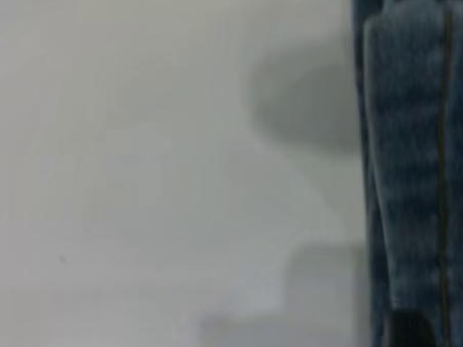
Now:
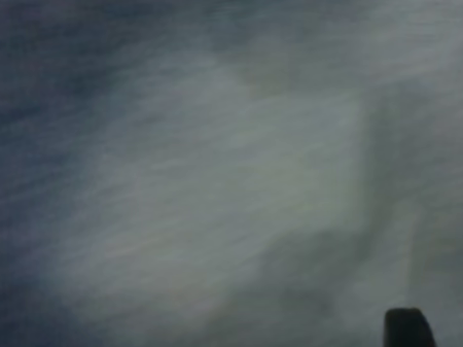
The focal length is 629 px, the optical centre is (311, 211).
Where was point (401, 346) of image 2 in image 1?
on the gripper
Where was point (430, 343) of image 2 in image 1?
on the gripper
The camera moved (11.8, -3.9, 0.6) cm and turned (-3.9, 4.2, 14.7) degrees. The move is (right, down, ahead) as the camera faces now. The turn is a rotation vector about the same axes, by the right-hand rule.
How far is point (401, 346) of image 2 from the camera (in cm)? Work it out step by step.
In image 1: it moves with the camera, so can't triangulate
Depth by eye ≈ 10.8 cm
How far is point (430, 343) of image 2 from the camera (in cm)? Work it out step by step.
In image 1: it moves with the camera, so can't triangulate
Depth by eye ≈ 10.8 cm
